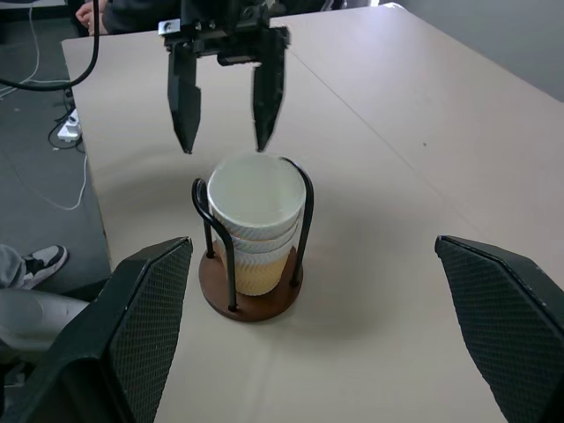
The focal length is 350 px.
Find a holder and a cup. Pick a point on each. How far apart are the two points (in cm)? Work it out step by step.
Holder: at (235, 306), depth ≈ 31.3 cm
Cup: at (256, 189), depth ≈ 26.1 cm
Offset in the image plane ≈ 10.3 cm
Depth offset = 31.3 − 26.1 = 5.2 cm
Straight-line distance = √(offset in the image plane² + depth offset²) = √(10.3² + 5.2²) = 11.5 cm
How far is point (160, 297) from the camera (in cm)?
7.8
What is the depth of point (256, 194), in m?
0.258
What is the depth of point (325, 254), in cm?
37.0
